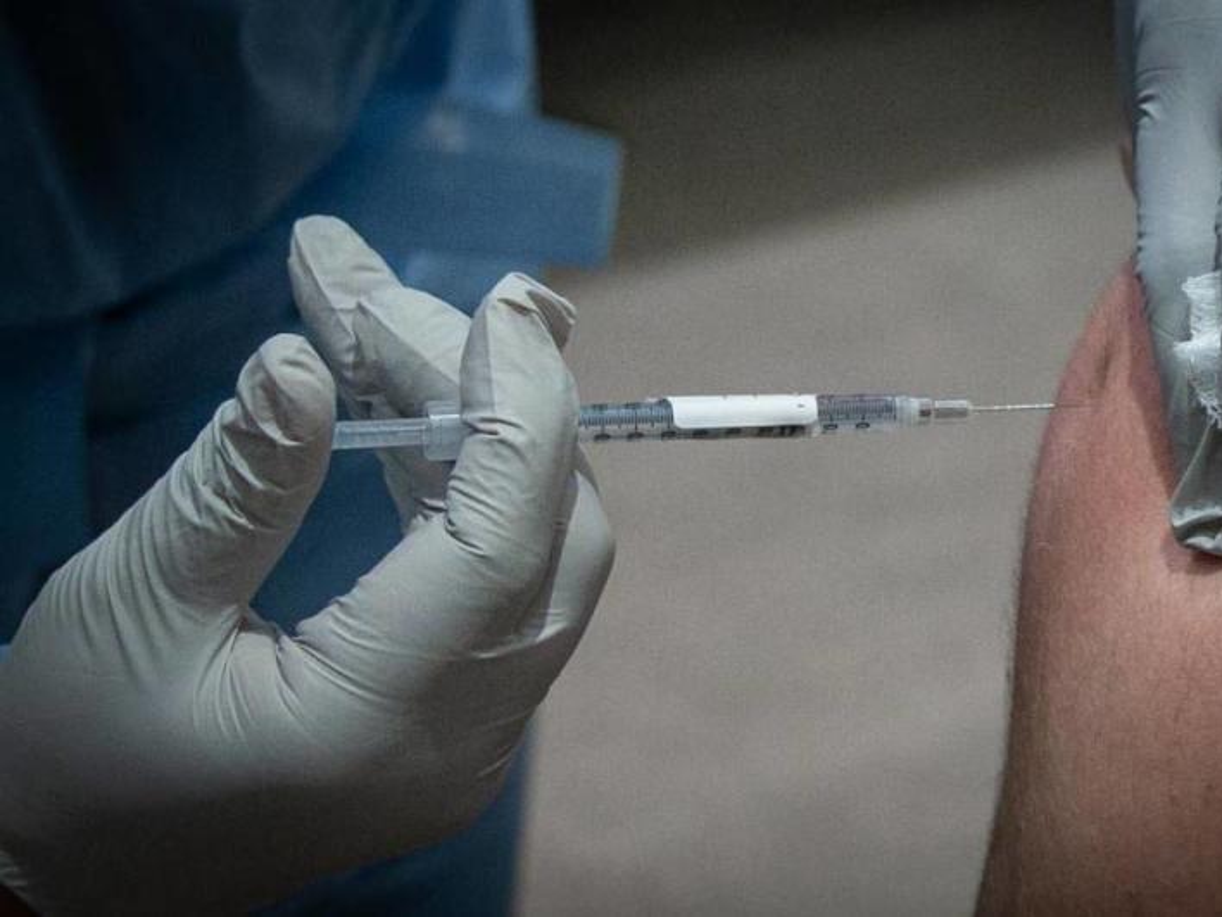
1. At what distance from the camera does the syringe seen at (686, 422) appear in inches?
17.9
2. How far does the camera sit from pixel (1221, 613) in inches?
17.3
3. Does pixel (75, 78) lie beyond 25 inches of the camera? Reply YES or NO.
NO
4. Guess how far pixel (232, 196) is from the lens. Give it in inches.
17.4
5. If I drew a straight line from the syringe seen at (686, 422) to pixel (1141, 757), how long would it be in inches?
3.8
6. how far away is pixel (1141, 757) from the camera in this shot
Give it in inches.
17.3
